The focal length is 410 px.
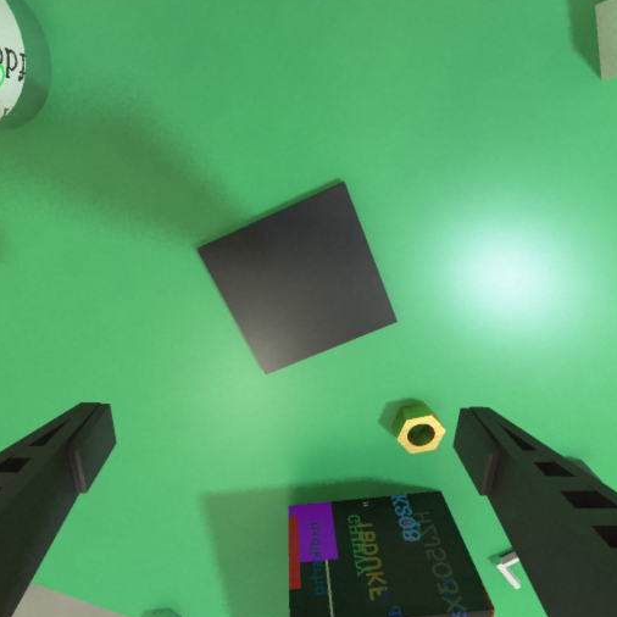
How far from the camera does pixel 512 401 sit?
0.19 m

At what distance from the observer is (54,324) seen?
6.49 inches

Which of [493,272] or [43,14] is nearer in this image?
[43,14]

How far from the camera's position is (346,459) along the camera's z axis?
19.9 cm

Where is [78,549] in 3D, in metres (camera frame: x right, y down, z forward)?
(-0.122, 0.128, 0.213)

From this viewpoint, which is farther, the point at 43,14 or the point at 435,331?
the point at 435,331

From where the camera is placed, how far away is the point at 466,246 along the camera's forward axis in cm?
16.3

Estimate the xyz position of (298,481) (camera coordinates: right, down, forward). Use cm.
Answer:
(-0.5, 8.6, 20.3)

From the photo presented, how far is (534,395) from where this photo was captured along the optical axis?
191 mm

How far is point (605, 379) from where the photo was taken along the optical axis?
0.19 m

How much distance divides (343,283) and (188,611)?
218mm

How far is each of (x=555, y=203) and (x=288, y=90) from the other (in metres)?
0.11

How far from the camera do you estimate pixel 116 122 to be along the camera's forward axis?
0.455 feet

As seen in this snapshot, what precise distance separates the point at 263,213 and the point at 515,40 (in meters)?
0.10

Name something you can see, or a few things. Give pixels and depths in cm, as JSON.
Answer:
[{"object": "box", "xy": [384, 578], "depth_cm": 17.0}, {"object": "tile", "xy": [300, 279], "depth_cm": 16.0}, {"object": "nut", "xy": [422, 435], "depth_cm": 19.1}]

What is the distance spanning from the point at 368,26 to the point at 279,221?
6.9 cm

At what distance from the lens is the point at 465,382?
0.19 metres

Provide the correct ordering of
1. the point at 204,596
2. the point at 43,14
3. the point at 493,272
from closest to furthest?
the point at 43,14
the point at 493,272
the point at 204,596
